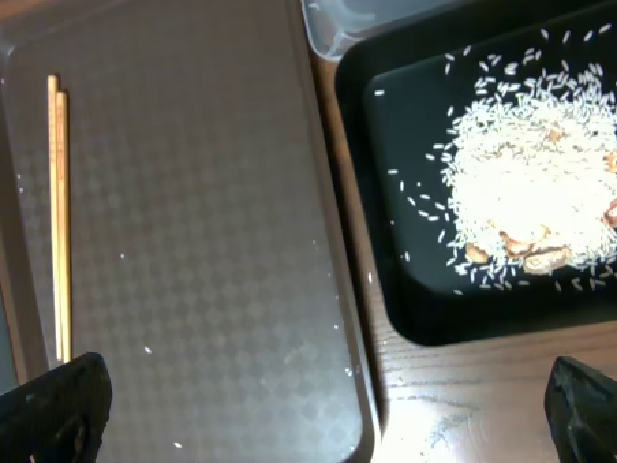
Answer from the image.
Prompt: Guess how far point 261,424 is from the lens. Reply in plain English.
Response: Point 261,424 lies at roughly 33.2 cm from the camera.

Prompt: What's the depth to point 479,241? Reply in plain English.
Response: The distance from the camera to point 479,241 is 28.0 cm.

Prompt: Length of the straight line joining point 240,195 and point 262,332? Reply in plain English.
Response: Measured point to point, point 240,195 and point 262,332 are 10.2 cm apart.

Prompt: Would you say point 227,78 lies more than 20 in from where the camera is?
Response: No

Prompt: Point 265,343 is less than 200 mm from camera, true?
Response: No

